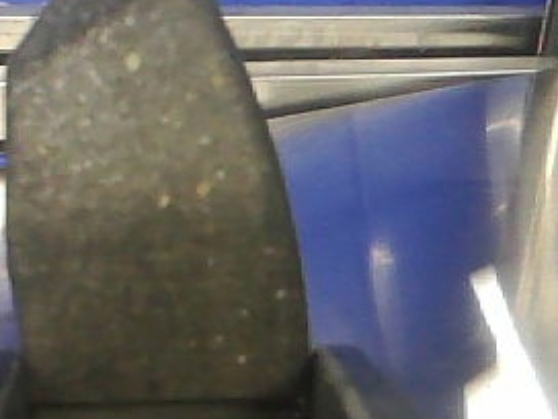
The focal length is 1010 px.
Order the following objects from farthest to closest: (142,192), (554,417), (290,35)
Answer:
(290,35)
(554,417)
(142,192)

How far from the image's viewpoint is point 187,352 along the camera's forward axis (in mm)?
116

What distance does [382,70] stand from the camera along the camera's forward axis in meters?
0.748

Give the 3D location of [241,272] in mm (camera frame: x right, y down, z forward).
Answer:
(-4, 7, 115)

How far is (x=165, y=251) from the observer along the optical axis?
0.113m

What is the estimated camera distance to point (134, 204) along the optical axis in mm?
113

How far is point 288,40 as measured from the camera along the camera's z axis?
2.412 ft

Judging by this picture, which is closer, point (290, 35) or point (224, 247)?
point (224, 247)

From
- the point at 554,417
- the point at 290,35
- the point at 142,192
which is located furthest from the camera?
the point at 290,35

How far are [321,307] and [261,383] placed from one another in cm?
40.5

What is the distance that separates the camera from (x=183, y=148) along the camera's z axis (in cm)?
11.4

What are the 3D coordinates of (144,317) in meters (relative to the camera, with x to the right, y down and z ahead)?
(-0.015, 0.012, 0.114)

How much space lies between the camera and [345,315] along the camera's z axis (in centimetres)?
51.7

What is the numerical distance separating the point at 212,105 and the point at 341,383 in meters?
0.034

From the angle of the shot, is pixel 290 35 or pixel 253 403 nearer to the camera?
pixel 253 403

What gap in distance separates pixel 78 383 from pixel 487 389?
388 mm

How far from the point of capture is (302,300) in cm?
12.1

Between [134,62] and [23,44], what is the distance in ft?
0.054

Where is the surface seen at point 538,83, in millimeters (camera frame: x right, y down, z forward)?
(189, -93, 767)

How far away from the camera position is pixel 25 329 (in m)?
0.115

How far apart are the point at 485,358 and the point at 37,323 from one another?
40.6 centimetres
